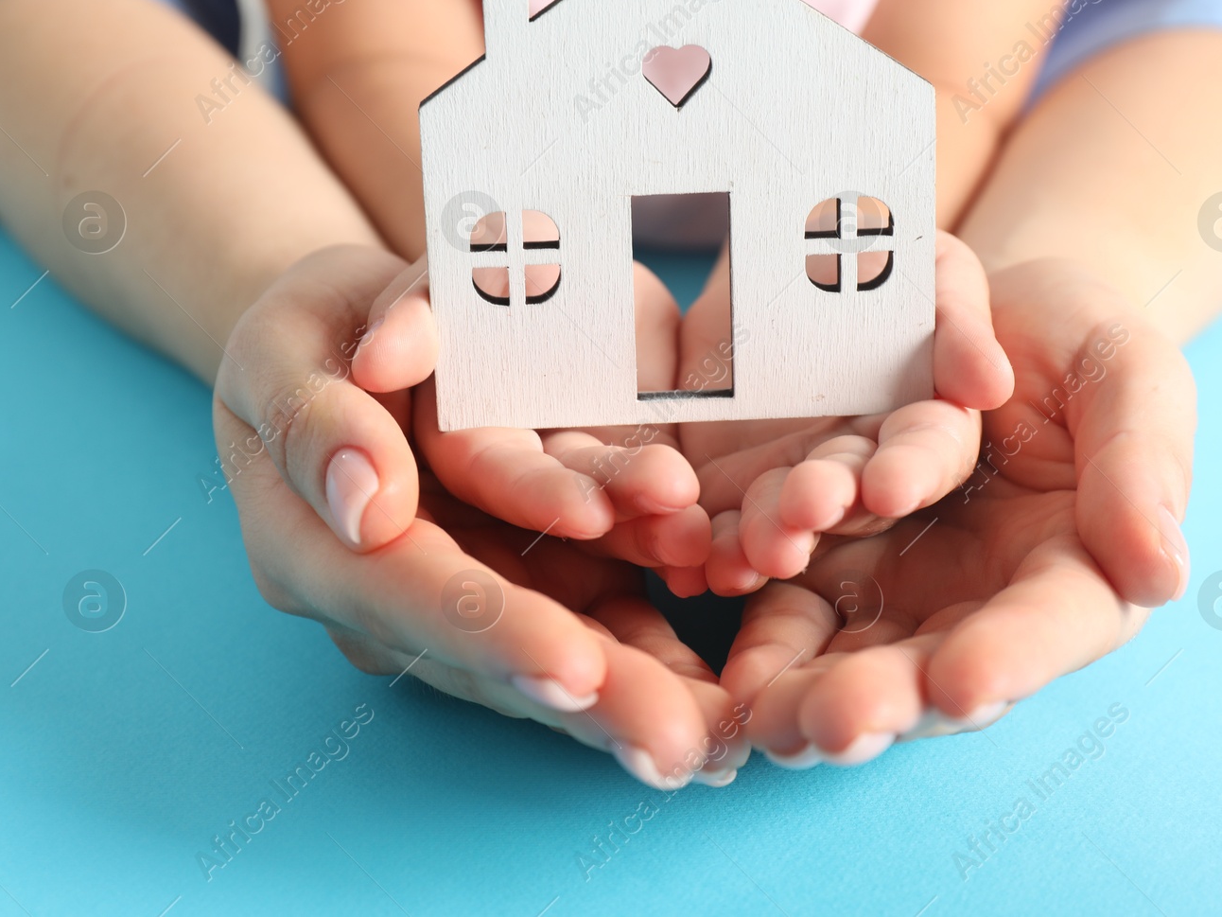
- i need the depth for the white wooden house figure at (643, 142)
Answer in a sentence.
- The camera sees the white wooden house figure at (643, 142) at a depth of 35.0 cm.
